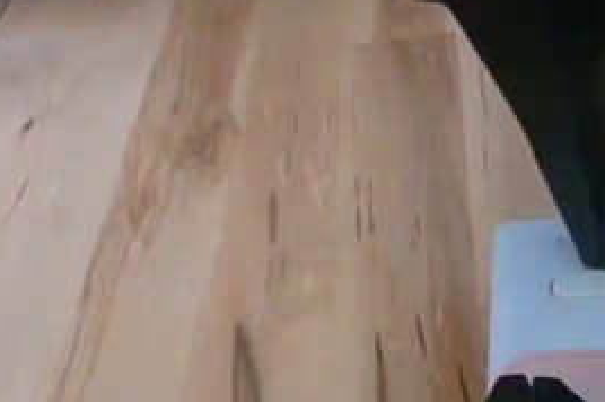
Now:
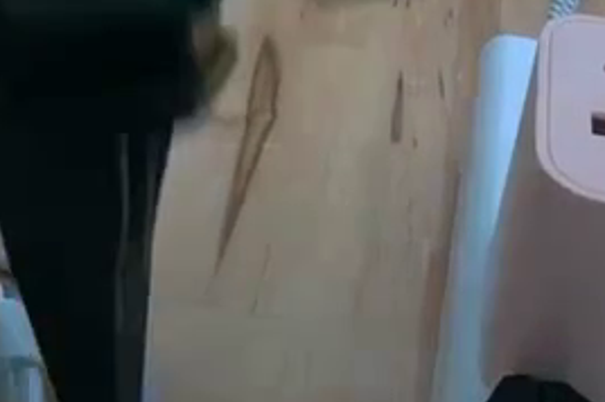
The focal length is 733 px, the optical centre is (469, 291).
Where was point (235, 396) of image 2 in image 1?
out of view
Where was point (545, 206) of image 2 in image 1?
moved
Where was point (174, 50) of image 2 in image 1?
moved
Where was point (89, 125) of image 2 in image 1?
moved
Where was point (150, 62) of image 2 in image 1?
moved
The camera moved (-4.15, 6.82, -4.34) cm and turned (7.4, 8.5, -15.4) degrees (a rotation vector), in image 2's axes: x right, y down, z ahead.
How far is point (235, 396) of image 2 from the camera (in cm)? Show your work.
In image 1: out of view, so can't triangulate
Depth by eye ≈ 15.8 cm
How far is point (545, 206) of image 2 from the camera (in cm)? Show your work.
In image 1: it moved, so can't triangulate
Depth by eye ≈ 8.9 cm
